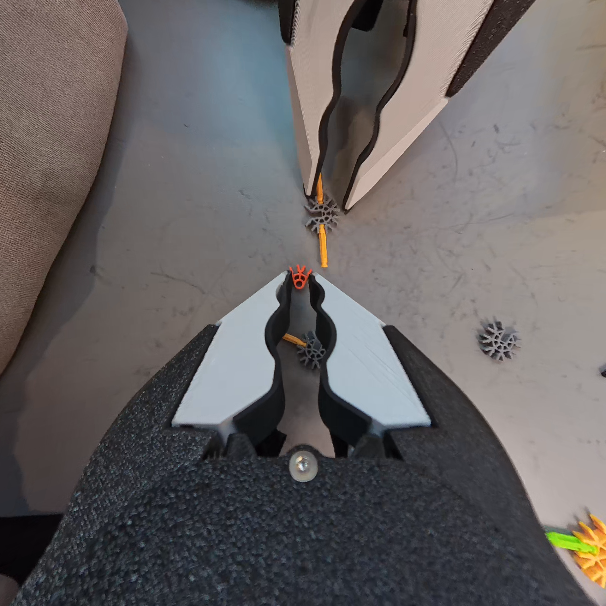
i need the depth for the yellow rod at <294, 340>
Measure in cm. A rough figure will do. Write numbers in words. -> fifteen centimetres
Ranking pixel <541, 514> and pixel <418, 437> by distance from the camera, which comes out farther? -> pixel <541, 514>
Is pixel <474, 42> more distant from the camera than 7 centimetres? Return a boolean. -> true
